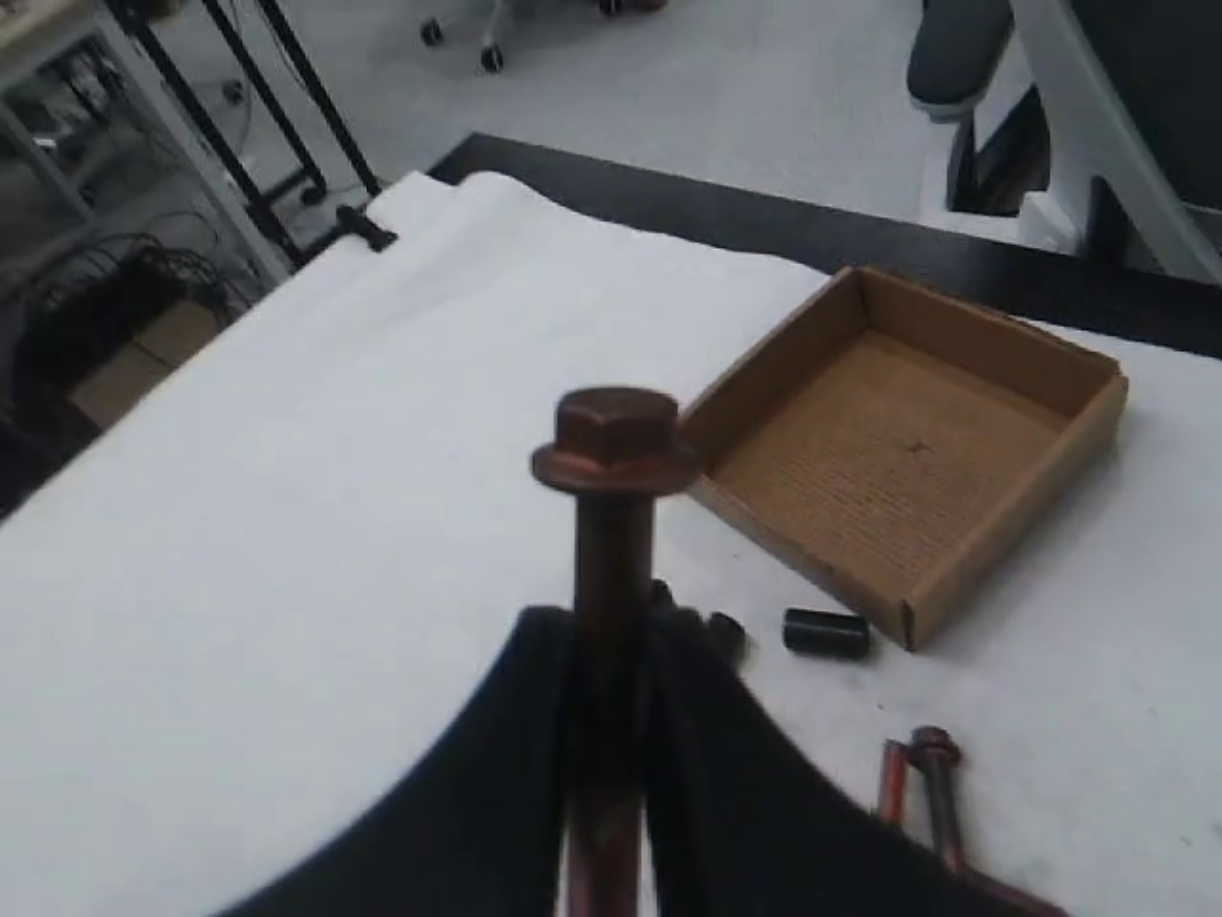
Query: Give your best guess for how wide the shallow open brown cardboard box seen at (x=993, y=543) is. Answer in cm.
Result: 16 cm
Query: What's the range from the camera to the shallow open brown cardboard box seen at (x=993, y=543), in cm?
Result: 39 cm
